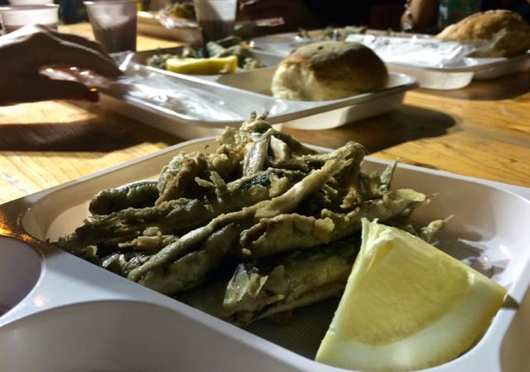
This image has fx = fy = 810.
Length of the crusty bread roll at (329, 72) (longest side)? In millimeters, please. 94 millimeters
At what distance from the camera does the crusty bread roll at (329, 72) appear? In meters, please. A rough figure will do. 0.66 meters
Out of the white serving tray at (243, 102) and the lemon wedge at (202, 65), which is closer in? The white serving tray
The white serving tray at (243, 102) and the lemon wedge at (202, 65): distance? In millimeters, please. 140 millimeters
